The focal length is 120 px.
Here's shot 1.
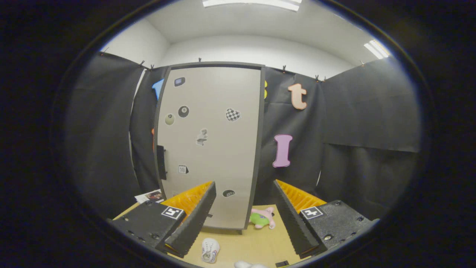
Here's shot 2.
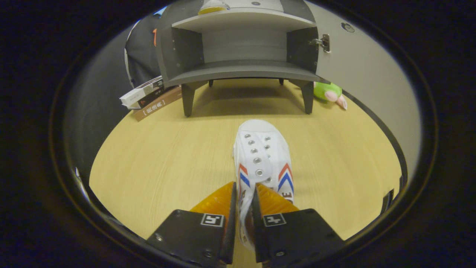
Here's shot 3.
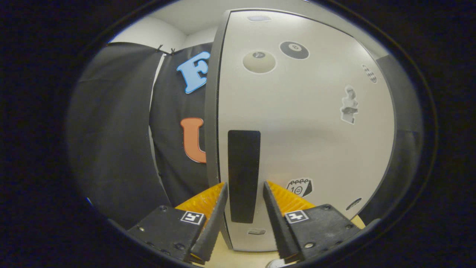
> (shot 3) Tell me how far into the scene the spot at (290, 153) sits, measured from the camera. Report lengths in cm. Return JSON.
{"value_cm": 14.5}
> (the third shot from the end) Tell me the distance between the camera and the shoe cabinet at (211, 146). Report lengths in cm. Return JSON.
{"value_cm": 39.4}
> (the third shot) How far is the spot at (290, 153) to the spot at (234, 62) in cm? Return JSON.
{"value_cm": 16.6}
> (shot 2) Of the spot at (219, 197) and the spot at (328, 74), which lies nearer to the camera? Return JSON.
{"value": "spot at (219, 197)"}
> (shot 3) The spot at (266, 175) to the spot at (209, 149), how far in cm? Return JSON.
{"value_cm": 8.4}
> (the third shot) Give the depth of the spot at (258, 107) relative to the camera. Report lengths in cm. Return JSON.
{"value_cm": 14.4}
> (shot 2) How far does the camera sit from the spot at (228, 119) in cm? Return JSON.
{"value_cm": 30.2}
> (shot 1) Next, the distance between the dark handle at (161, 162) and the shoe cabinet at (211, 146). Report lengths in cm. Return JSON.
{"value_cm": 21.4}
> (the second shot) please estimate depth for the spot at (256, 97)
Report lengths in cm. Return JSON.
{"value_cm": 39.5}
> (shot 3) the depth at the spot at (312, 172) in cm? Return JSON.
{"value_cm": 14.0}
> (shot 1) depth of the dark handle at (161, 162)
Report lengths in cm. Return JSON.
{"value_cm": 35.5}
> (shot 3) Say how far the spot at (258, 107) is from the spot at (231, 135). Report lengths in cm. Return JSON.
{"value_cm": 5.1}
